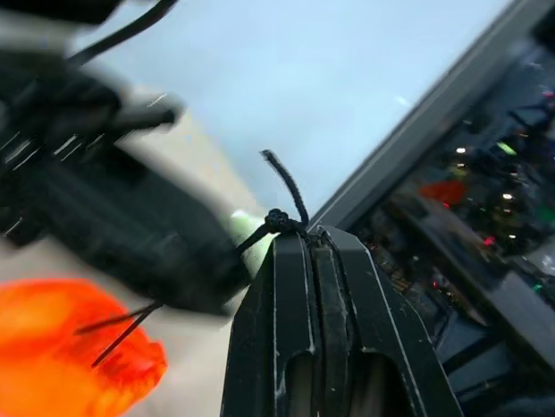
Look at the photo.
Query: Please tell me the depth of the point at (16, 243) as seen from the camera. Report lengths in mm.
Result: 104mm.
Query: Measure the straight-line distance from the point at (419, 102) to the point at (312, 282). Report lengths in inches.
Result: 31in.
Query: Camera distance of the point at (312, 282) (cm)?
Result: 7cm.
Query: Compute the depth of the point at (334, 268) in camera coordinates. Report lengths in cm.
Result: 7cm.
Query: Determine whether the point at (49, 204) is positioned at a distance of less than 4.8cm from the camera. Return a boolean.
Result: False
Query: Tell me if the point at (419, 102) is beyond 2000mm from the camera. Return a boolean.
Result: False
